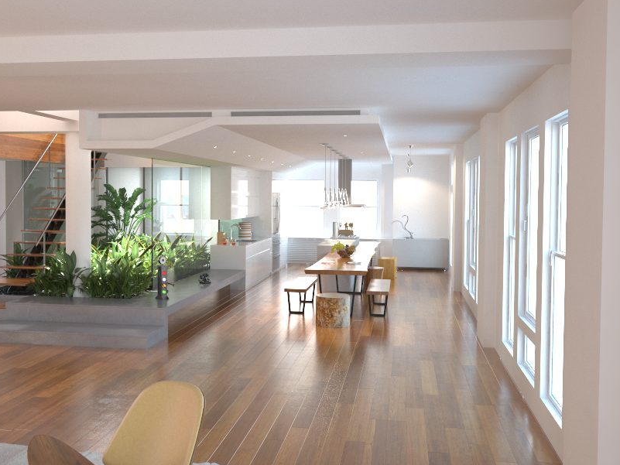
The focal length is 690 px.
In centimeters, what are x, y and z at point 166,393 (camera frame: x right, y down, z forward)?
(-77, 87, 370)

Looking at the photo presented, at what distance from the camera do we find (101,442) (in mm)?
4840

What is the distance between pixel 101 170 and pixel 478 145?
744cm

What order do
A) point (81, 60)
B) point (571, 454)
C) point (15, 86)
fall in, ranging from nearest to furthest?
point (571, 454), point (81, 60), point (15, 86)

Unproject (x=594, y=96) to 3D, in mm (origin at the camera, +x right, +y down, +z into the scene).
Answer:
(1418, -681, 3451)

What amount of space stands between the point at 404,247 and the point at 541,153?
10.9m

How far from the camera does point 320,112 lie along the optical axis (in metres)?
7.58

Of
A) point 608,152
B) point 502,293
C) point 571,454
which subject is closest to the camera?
point 608,152

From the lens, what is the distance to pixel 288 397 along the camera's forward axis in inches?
235

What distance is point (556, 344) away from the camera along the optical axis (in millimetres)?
5157

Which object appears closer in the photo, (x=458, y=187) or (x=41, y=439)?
(x=41, y=439)

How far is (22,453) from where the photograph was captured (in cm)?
458

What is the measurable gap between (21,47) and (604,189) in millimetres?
3696

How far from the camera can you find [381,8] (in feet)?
12.5

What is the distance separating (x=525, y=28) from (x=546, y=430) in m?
2.89

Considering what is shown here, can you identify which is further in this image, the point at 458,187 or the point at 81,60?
the point at 458,187

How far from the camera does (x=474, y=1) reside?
144 inches

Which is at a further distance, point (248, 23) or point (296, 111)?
point (296, 111)

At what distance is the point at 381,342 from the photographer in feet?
27.1

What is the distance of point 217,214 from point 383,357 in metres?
5.92

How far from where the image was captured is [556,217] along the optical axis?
5278 mm

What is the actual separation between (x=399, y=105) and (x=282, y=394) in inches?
128

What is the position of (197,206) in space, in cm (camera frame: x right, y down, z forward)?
(-195, -46, 1186)
